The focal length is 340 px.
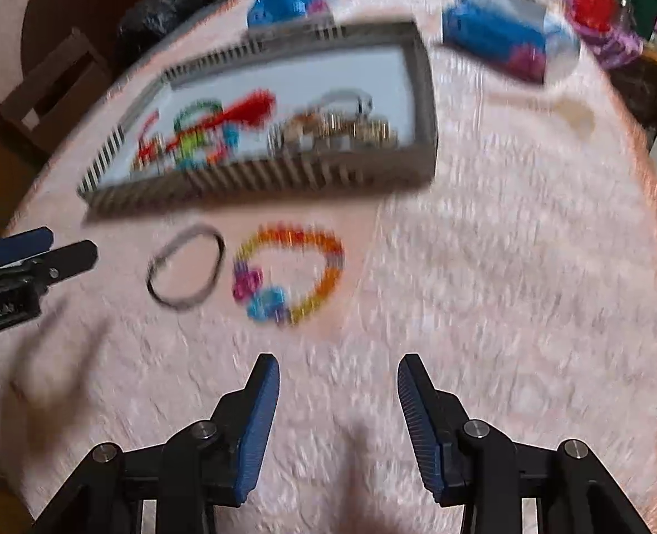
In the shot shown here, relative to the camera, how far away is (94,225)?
288 mm

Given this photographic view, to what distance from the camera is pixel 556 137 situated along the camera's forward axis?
21.7 centimetres

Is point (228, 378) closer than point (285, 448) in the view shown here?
No

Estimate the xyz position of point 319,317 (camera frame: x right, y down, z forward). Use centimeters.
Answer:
(-0.5, 2.8, 18.8)

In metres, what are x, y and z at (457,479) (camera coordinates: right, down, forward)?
(0.029, 0.047, 0.062)

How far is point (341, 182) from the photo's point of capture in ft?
0.753

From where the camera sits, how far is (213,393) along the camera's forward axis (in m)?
0.178

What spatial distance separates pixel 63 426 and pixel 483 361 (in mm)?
294

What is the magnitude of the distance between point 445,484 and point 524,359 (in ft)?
0.380

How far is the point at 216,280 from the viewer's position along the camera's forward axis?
0.216 m

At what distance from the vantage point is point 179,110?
0.353m

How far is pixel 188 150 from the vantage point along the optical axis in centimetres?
28.2

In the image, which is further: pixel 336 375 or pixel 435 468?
pixel 336 375

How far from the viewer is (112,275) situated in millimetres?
244

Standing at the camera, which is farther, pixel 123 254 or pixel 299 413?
pixel 123 254

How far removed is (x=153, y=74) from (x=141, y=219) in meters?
0.382

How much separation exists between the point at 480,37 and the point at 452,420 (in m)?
0.358

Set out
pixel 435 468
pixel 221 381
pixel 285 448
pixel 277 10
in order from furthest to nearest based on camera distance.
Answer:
pixel 277 10 > pixel 221 381 > pixel 285 448 > pixel 435 468

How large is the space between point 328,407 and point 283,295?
0.071 meters

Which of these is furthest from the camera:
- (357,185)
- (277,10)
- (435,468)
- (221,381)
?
(277,10)

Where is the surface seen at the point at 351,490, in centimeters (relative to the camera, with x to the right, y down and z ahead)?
(1.0, 10.6, 13.8)

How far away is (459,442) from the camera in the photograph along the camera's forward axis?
71 mm

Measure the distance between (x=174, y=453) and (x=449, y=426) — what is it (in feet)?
0.222
